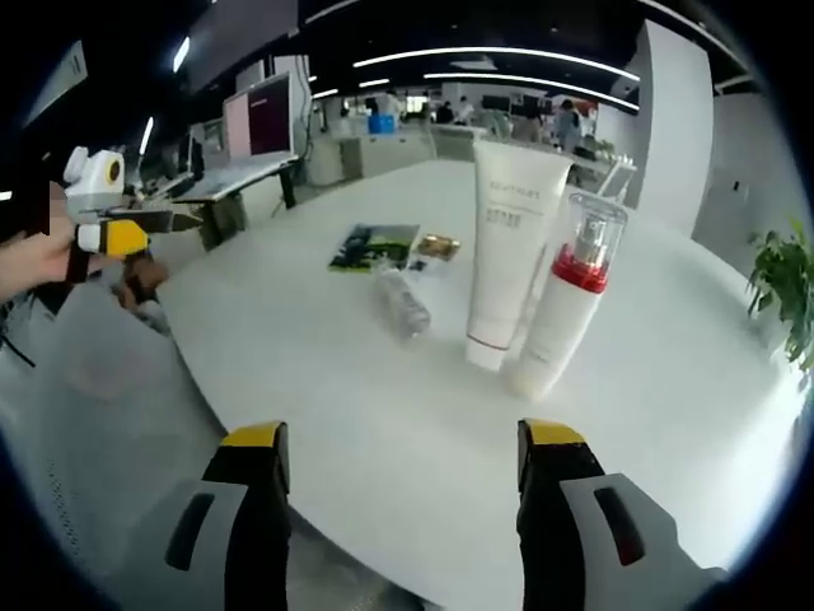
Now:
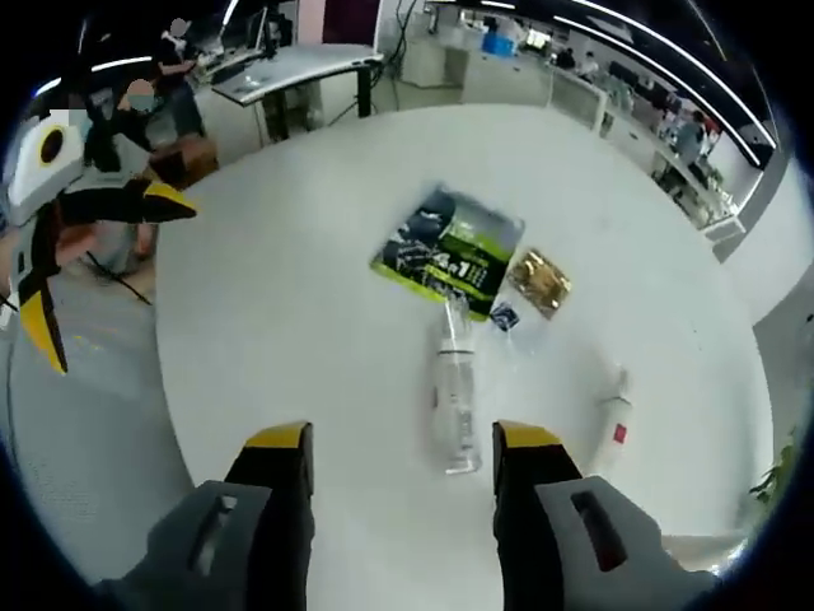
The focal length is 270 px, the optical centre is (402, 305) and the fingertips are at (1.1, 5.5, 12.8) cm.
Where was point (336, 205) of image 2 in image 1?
[295, 251]
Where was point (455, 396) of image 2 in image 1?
[398, 289]
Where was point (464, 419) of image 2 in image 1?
[406, 295]
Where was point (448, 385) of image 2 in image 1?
[391, 285]
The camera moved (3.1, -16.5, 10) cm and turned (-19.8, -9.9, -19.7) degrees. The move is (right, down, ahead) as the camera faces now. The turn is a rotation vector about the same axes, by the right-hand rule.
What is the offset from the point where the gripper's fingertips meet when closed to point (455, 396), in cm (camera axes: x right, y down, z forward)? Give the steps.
In image 1: (398, 289)
Lens distortion: small
With the camera's turn undone = (398, 289) rotated by (19.8, 9.9, 19.7) degrees = (470, 198)
Disparity in y = 198 - 396 = -198 px
Pixels from centre = 198 - 305 = -107 px
Depth = (focal length * move down - pixels from centre * move ahead) / disparity = (270 * (-16.5) - (-107) * 10) / (-198) = (-4455 - (-1070)) / (-198) = -3385 / (-198) = 17.1 cm
Right of the camera ~ 3.5 cm
Down from the camera ~ 6.1 cm
Offset = (right, down, depth) - fingertips = (3.5, 6.1, 17.1) - (1.1, 5.5, 12.8) = (2.4, 0.6, 4.3) cm
Would closing now pinch that exact spot? no
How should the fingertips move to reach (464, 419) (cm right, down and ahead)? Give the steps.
In image 1: (406, 295)
Lens distortion: small
With the camera's turn undone = (406, 295) rotated by (19.8, 9.9, 19.7) degrees = (475, 208)
Disparity in y = 208 - 419 = -211 px
Pixels from centre = 208 - 305 = -97 px
Depth = (focal length * move down - pixels from centre * move ahead) / disparity = (270 * (-16.5) - (-97) * 10) / (-211) = (-4455 - (-970)) / (-211) = -3485 / (-211) = 16.5 cm
Right of the camera ~ 4.1 cm
Down from the camera ~ 7.5 cm
Offset = (right, down, depth) - fingertips = (4.1, 7.5, 16.5) - (1.1, 5.5, 12.8) = (3.0, 2.0, 3.7) cm
Would closing now pinch that exact spot? no
